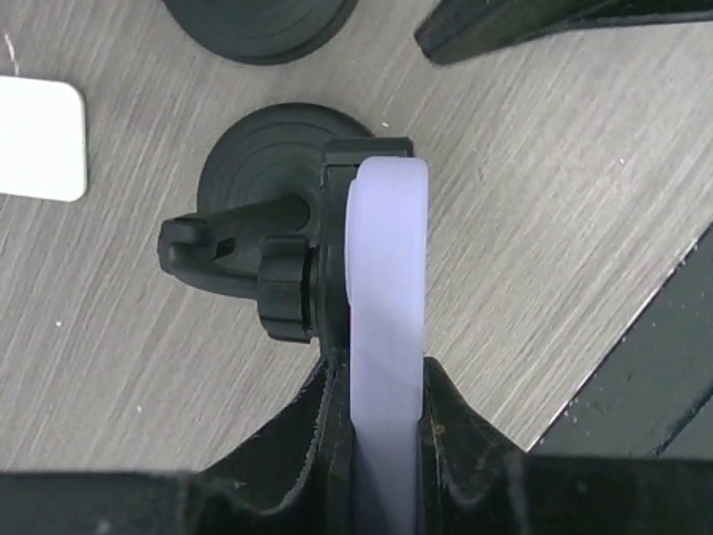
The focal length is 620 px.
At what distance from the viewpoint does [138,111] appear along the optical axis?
353 millimetres

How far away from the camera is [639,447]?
0.35 meters

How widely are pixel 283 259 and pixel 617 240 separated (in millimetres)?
227

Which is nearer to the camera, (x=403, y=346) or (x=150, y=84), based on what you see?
(x=403, y=346)

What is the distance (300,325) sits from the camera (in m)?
0.16

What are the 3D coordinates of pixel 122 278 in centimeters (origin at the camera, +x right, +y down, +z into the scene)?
(-14.0, 0.7, 38.1)

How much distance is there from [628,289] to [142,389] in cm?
29.9

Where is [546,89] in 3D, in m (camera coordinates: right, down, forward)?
(0.097, -0.091, 0.311)

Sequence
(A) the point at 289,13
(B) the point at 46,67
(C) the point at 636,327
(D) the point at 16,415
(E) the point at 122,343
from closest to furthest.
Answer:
(A) the point at 289,13
(C) the point at 636,327
(B) the point at 46,67
(E) the point at 122,343
(D) the point at 16,415

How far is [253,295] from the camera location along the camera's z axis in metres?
0.16

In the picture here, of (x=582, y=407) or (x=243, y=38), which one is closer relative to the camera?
(x=243, y=38)

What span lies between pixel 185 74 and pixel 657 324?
291 millimetres

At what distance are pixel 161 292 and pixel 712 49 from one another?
1.071 ft

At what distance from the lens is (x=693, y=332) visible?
326mm

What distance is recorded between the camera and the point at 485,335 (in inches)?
13.74

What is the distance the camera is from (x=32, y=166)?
0.36m

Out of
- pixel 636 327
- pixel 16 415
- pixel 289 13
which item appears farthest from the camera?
pixel 16 415

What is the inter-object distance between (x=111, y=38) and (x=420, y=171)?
0.30m

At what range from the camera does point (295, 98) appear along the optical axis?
33.6cm

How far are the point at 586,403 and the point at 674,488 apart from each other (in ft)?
1.12

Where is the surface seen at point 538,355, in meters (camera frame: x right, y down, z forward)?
(0.104, 0.050, 0.346)

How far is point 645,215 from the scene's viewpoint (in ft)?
1.04

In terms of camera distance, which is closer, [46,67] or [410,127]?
[410,127]
